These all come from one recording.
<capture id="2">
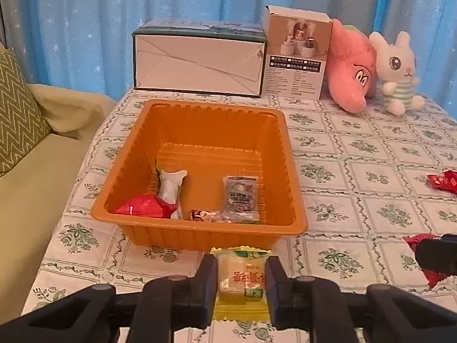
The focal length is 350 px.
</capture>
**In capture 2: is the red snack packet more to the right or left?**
Right

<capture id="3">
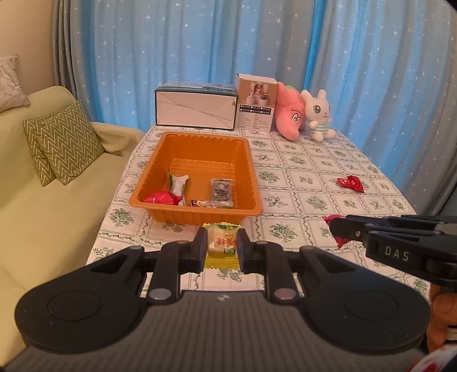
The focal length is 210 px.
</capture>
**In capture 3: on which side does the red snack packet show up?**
Right

